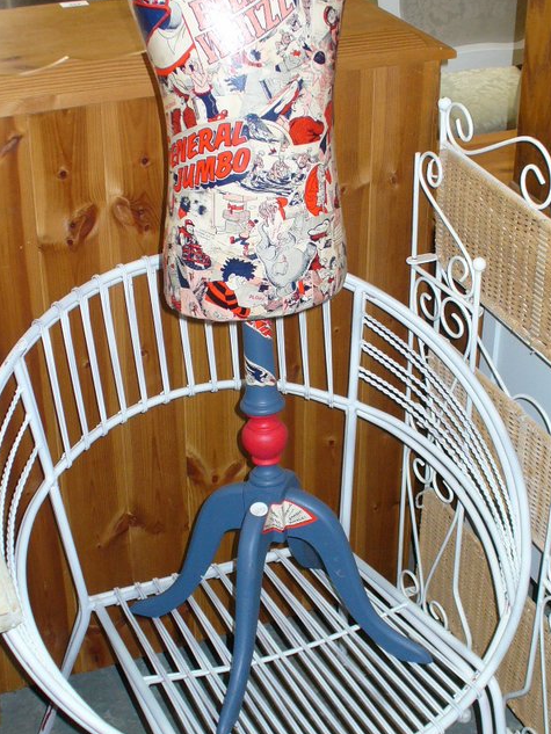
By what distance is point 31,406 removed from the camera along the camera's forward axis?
148cm

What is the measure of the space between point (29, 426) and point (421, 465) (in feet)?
2.10

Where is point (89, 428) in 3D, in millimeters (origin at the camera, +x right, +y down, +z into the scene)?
(-264, 88, 1719)

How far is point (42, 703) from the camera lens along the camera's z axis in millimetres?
1884

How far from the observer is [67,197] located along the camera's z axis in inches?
59.6

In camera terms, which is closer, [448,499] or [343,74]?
[343,74]

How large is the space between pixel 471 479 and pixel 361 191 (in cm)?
42

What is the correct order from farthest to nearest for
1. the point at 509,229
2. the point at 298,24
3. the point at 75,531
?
the point at 75,531, the point at 509,229, the point at 298,24

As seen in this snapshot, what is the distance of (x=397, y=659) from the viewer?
1.53 meters

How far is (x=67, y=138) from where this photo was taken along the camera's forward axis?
1.47 meters

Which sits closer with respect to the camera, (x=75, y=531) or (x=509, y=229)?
(x=509, y=229)

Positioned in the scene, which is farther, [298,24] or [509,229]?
[509,229]

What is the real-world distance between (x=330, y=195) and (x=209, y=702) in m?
0.65

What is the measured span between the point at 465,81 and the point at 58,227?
2.84 ft

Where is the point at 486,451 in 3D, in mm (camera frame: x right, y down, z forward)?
(254, 102, 1447)

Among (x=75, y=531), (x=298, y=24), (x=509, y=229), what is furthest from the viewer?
(x=75, y=531)

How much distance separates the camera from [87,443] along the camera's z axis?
157cm

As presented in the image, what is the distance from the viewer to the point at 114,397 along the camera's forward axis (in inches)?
66.7

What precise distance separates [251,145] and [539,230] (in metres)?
0.41

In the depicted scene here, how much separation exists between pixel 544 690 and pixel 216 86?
0.93 m

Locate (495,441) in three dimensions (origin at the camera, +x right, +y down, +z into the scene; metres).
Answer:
(0.26, 0.09, 1.40)

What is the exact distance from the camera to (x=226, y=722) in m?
1.43

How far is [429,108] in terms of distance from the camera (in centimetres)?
162
